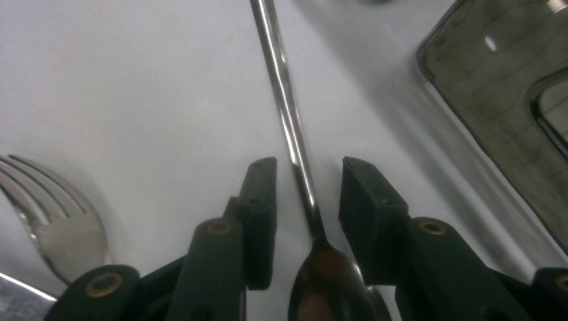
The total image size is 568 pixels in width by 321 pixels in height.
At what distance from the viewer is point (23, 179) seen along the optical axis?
0.349 feet

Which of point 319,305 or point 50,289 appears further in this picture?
point 50,289

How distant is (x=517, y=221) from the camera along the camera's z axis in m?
0.11

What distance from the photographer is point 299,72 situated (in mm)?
120

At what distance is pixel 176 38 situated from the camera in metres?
0.12

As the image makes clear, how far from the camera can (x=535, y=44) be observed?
72mm

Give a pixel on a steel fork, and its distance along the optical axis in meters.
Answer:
[51,214], 0.101 meters

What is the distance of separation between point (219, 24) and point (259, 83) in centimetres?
3.2

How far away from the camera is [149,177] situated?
11.7 centimetres

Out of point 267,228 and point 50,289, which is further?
point 50,289

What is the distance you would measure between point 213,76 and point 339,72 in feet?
0.17

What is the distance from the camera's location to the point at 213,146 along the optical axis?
118 millimetres

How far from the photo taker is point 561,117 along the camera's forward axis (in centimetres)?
7.7

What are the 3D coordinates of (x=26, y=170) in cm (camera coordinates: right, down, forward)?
(-10.0, 0.3, 11.3)

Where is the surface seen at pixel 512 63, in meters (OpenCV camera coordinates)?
(0.064, -0.027, 0.080)

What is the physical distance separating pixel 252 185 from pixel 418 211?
70 millimetres
